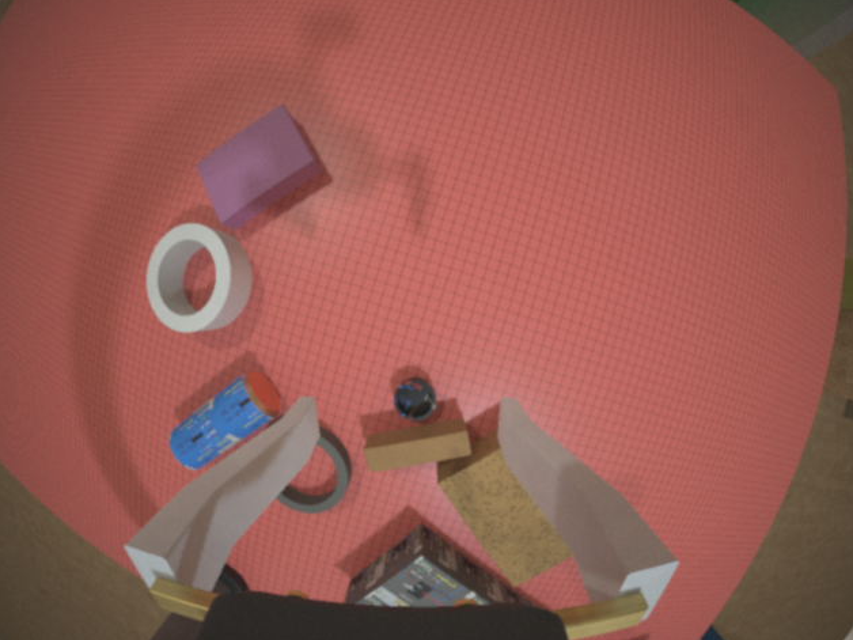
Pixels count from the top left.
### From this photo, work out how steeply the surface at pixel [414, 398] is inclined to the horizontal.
0 deg.

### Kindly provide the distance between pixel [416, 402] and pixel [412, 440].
0.047 m.

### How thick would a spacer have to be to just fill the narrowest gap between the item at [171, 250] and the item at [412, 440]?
0.187 m.

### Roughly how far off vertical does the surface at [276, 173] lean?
89 deg.

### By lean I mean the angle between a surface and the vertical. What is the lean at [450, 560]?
0 deg.

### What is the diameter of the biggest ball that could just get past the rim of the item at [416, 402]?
0.034 m.

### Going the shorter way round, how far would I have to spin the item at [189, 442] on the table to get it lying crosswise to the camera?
34 deg.

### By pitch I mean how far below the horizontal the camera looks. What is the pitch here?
88 deg.

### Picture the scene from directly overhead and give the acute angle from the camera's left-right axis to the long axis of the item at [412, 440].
11 deg.

